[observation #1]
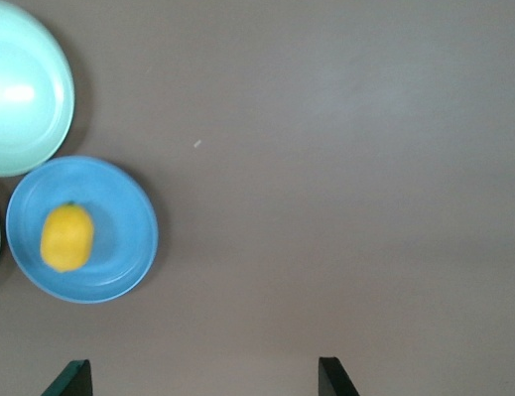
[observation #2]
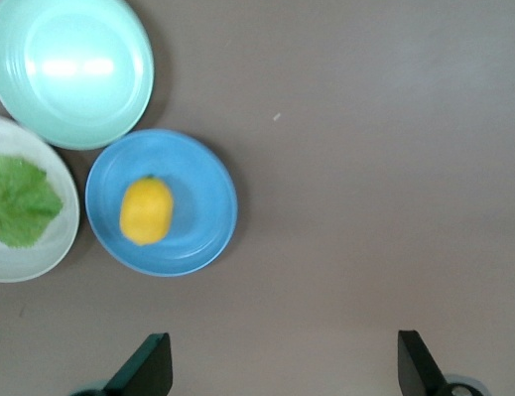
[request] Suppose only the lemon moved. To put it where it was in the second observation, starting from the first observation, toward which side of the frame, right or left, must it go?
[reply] right
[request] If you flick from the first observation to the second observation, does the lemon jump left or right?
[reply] right
